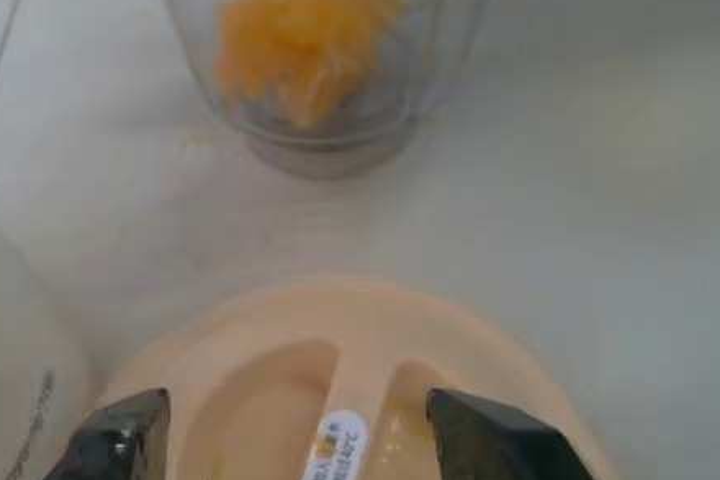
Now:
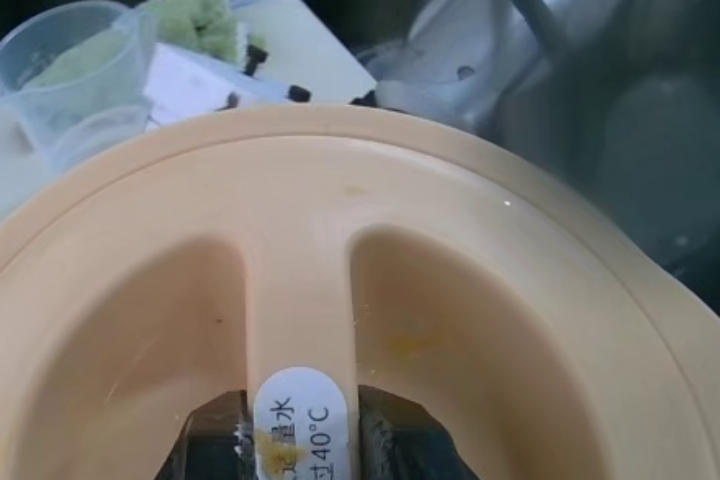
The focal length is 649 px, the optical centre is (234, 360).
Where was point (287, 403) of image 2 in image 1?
moved
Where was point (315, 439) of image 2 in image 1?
moved
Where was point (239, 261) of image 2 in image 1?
moved
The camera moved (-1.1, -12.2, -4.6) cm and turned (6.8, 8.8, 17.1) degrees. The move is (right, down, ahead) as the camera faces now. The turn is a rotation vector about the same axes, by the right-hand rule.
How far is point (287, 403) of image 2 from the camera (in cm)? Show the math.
Same point in image 1: it moved, so can't triangulate
Depth by eye ≈ 8.8 cm
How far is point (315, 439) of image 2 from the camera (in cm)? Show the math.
Same point in image 1: it moved, so can't triangulate
Depth by eye ≈ 8.5 cm
